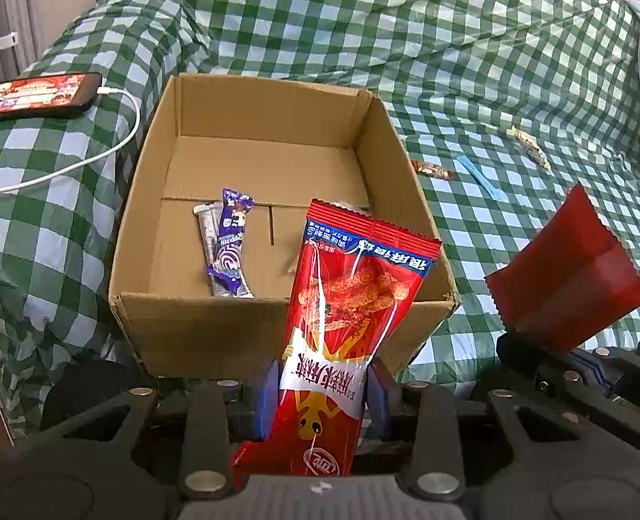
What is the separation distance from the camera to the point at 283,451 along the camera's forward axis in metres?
0.144

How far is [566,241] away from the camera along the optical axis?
0.451ft

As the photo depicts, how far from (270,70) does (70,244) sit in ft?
1.823

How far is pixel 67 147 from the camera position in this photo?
0.307 meters

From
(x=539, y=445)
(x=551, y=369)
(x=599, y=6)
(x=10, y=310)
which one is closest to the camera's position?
(x=539, y=445)

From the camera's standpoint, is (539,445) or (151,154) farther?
(151,154)

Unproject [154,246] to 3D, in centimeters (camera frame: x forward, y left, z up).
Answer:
(39.9, 17.8, 1.6)

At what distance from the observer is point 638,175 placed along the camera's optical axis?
849 mm

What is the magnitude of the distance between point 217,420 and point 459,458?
1.98 inches

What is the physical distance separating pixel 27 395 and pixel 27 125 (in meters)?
0.279

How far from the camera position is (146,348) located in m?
0.300

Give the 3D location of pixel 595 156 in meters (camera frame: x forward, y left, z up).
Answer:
(0.818, -0.714, 0.274)

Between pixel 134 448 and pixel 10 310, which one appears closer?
pixel 134 448

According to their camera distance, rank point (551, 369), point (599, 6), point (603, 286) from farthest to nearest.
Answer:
1. point (599, 6)
2. point (551, 369)
3. point (603, 286)

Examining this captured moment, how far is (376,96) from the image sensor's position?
50.2cm

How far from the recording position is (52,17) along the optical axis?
71.5cm

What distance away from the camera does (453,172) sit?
0.641 meters

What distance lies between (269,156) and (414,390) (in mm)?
475

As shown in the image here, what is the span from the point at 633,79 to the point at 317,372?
47.75 inches

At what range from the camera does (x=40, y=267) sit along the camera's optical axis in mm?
252

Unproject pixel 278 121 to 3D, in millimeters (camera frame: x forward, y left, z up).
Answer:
(525, 58, 193)

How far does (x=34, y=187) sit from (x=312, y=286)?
10.64 inches

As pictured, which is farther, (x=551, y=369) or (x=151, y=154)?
(x=151, y=154)
